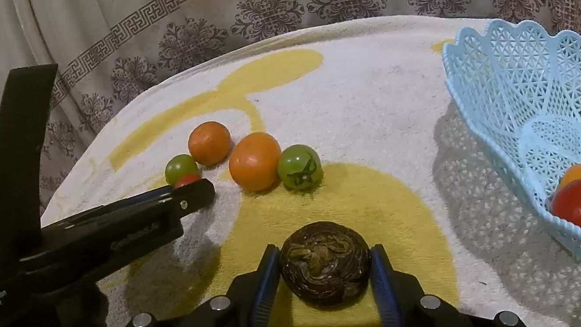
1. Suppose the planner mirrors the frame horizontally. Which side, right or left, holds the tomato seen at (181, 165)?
Right
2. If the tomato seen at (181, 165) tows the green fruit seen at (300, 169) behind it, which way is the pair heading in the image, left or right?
Left
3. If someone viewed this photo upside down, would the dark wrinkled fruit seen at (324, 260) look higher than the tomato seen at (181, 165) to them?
Yes
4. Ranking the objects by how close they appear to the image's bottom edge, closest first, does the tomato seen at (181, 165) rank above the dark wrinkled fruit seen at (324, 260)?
No
